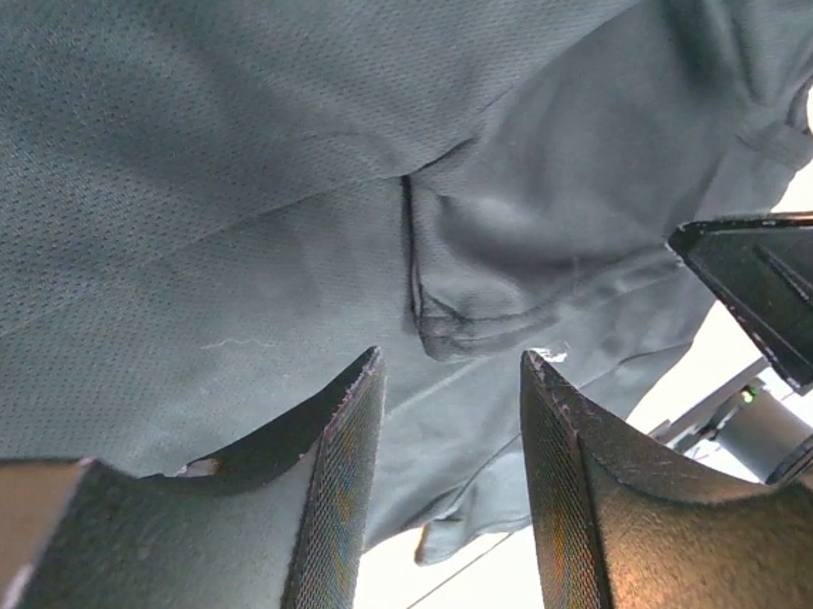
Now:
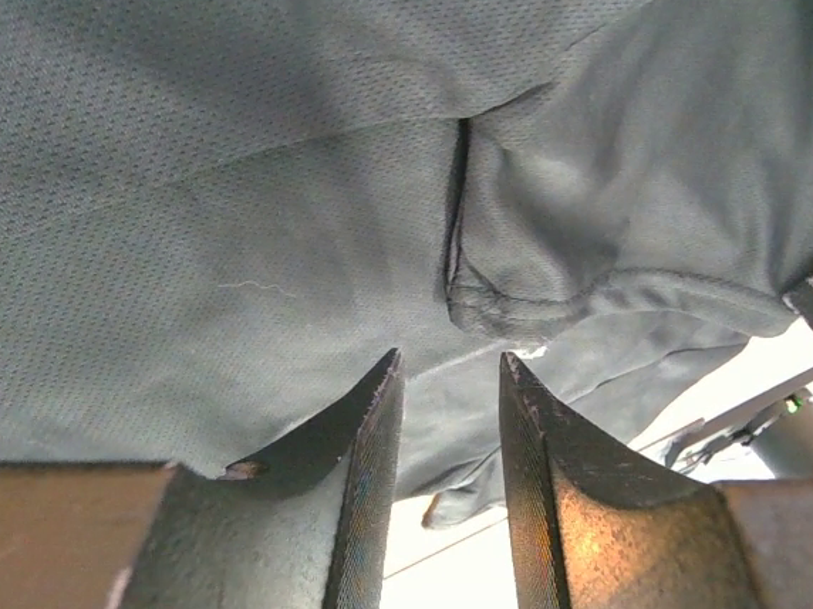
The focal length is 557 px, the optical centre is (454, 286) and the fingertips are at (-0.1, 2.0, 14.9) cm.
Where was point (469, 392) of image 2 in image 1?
[444, 420]
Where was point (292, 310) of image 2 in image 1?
[269, 362]
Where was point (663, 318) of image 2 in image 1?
[612, 328]
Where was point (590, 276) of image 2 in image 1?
[547, 288]
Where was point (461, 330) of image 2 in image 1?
[434, 359]
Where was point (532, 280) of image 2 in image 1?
[490, 300]
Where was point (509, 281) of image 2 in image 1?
[470, 305]
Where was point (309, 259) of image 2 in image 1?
[280, 313]
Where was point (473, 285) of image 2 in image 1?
[439, 316]
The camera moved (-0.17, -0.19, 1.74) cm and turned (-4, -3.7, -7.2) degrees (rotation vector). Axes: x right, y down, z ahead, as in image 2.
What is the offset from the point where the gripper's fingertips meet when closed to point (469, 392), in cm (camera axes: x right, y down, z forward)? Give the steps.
Same point in image 1: (444, 420)
Lens distortion: small
Corrected for the turn = (444, 420) rotated by (4, 3.7, 7.2) degrees = (466, 380)
Parallax in y = 380 - 392 = -12 px
Pixels from centre = 380 - 286 = 94 px
Depth = (focal length · move down - pixels from centre · move ahead) / parallax = (557 · (-0.19) - 94 · 1.74) / (-12) = (-105.83 - 163.56) / (-12) = -269.39 / (-12) = 22.4 cm
Right of the camera = (x - centre x) · depth / focal length = (469 - 454) · 22.4 / 557 = 0.6 cm
Down from the camera = (y - centre y) · depth / focal length = (392 - 286) · 22.4 / 557 = 4.3 cm
Offset = (right, down, depth) - fingertips = (0.6, 4.3, 22.4) - (-0.1, 2.0, 14.9) = (0.7, 2.3, 7.5) cm
Between the fingers? no
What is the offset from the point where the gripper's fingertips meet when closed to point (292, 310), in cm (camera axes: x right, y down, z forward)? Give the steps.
Same point in image 1: (269, 362)
Lens distortion: small
Corrected for the turn = (269, 362) rotated by (4, 3.7, 7.2) degrees = (304, 301)
Parallax in x = 304 - 292 = 12 px
Pixels from centre = 304 - 454 = -150 px
Depth = (focal length · move right - pixels from centre · move ahead) / parallax = (557 · (-0.17) - (-150) · 1.74) / 12 = (-94.69 - (-261)) / 12 = 166.31 / 12 = 13.9 cm
Right of the camera = (x - centre x) · depth / focal length = (292 - 454) · 13.9 / 557 = -4.0 cm
Down from the camera = (y - centre y) · depth / focal length = (310 - 286) · 13.9 / 557 = 0.6 cm
Offset = (right, down, depth) - fingertips = (-4.0, 0.6, 13.9) - (-0.1, 2.0, 14.9) = (-3.9, -1.4, -1.0) cm
Between the fingers? maybe
